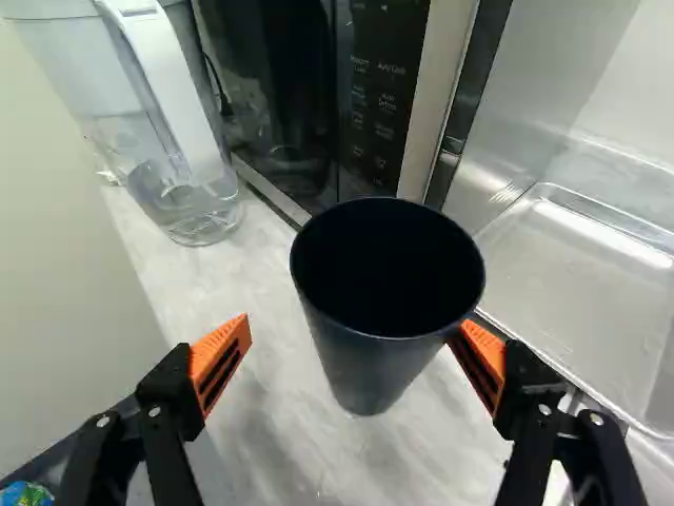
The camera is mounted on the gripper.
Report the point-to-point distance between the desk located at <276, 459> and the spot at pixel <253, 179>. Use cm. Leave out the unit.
34.4
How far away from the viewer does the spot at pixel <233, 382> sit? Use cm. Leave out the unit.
23.3
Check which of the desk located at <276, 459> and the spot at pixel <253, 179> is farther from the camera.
spot at pixel <253, 179>
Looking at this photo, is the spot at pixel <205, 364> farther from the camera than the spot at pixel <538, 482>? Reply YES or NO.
YES
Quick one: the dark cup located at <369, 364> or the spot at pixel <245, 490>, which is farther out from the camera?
spot at pixel <245, 490>
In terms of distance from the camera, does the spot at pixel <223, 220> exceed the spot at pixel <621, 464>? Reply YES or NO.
YES
